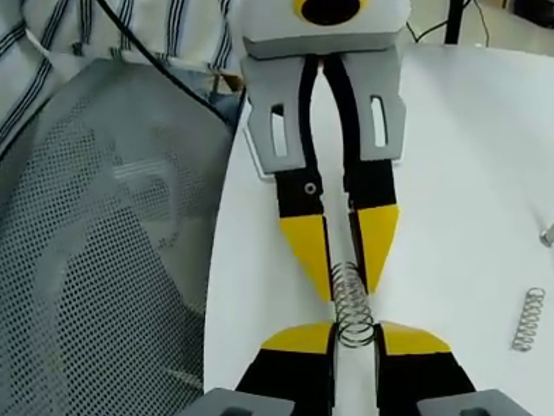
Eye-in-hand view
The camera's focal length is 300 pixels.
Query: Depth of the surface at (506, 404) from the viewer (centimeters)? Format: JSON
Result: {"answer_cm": 4.1}
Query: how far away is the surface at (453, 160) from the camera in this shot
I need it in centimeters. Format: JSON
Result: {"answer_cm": 26.5}
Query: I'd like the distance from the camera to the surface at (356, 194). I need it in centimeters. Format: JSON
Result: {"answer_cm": 13.8}
